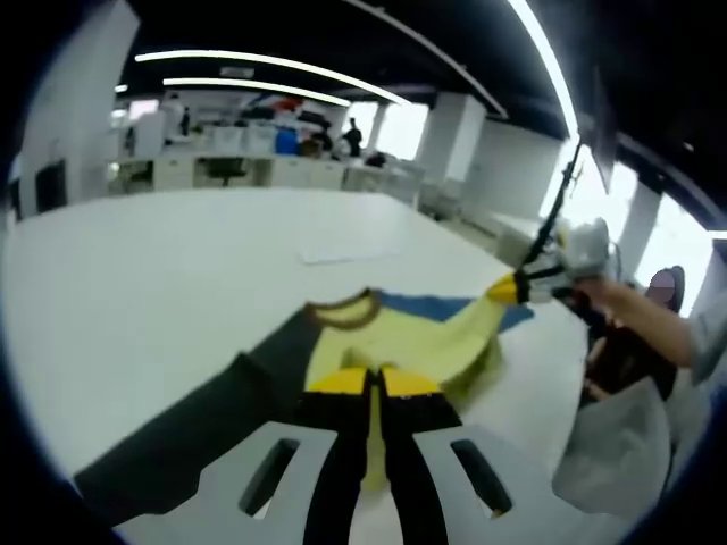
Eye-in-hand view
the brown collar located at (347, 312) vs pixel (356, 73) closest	The brown collar located at (347, 312).
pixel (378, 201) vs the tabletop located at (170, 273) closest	The tabletop located at (170, 273).
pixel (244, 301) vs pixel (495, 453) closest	Pixel (495, 453).
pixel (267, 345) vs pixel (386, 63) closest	Pixel (267, 345).
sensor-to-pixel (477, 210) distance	446.3 centimetres.
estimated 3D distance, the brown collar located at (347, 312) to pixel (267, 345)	14.2 centimetres.
